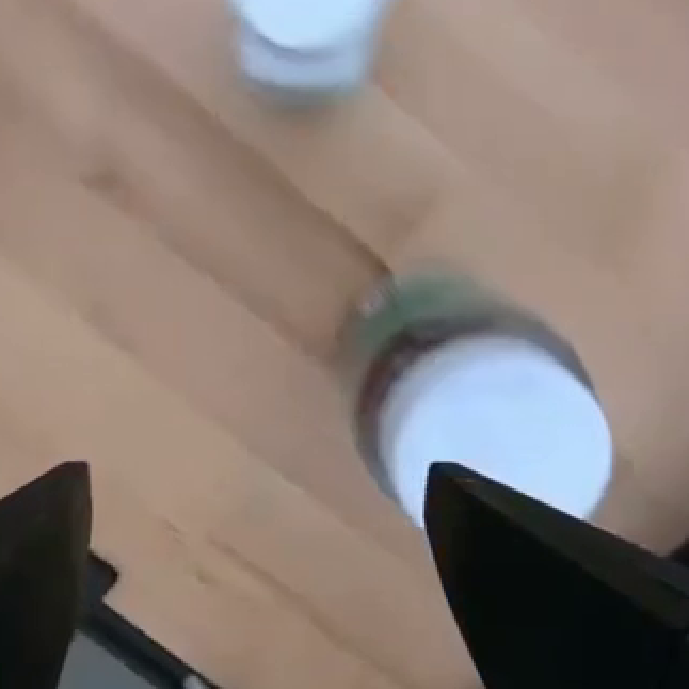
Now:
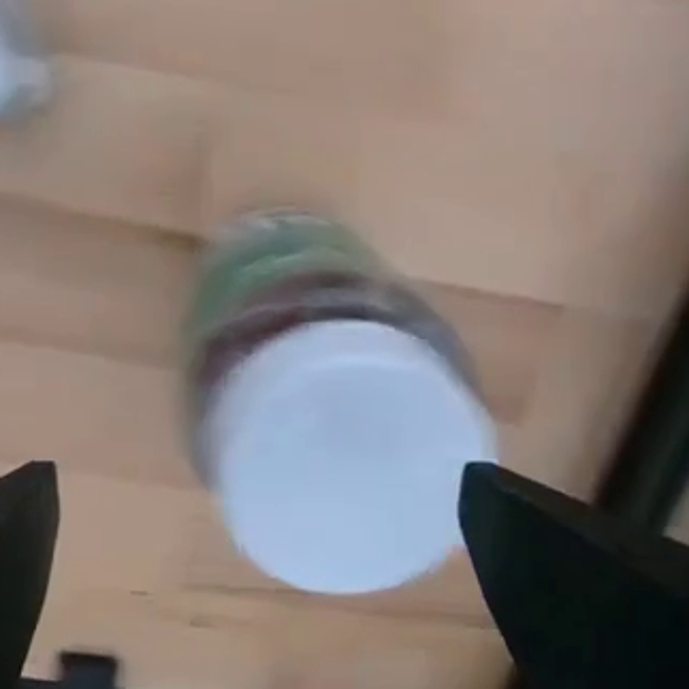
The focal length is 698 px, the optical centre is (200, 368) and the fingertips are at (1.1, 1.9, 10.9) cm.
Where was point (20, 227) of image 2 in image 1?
[259, 188]
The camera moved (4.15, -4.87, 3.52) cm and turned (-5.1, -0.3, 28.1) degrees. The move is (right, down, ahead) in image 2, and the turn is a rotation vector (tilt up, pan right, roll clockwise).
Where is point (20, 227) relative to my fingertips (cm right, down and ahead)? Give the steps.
Same point in image 1: (259, 188)
Lens distortion: small
With the camera's turn undone = (259, 188) rotated by (5.1, 0.3, -28.1) degrees = (155, 115)
Parallax in x = 155 - 20 = 135 px
Pixels from centre = 155 - 200 = -45 px
Depth = (focal length * move right - pixels from centre * move ahead) / parallax = (698 * 4.15 - (-45) * 3.52) / 135 = (2896.7 - (-158.4)) / 135 = 3055.1 / 135 = 22.6 cm
Right of the camera = (x - centre x) * depth / focal length = (20 - 200) * 22.6 / 698 = -5.8 cm
Down from the camera = (y - centre y) * depth / focal length = (227 - 368) * 22.6 / 698 = -4.6 cm
From the fingertips = (right, down, depth) - fingertips = (-5.8, -4.6, 22.6) - (1.1, 1.9, 10.9) = (-6.9, -6.5, 11.7) cm
Between the fingers? no
